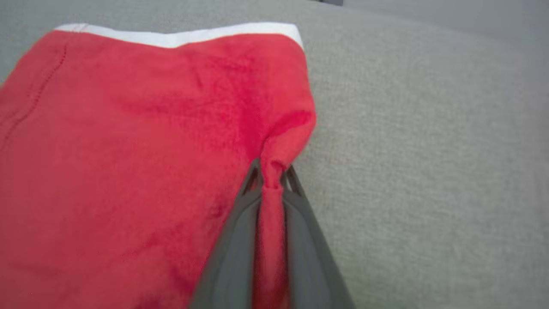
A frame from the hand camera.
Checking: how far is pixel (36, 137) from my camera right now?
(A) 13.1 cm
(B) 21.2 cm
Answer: (A)
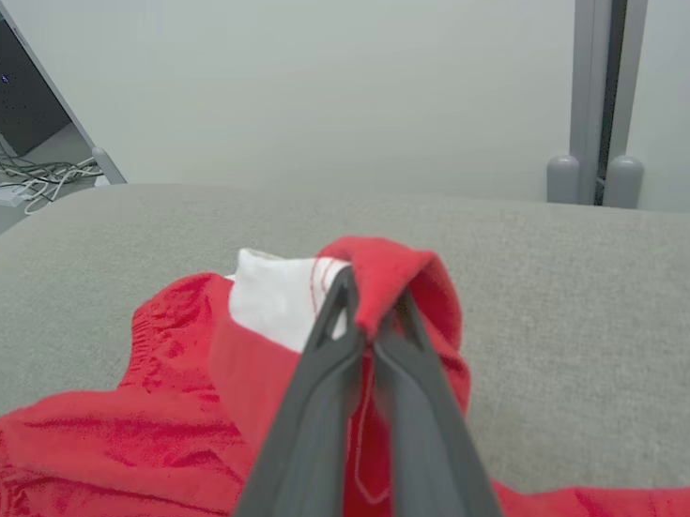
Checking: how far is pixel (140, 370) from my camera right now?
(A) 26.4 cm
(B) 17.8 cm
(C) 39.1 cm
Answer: (A)
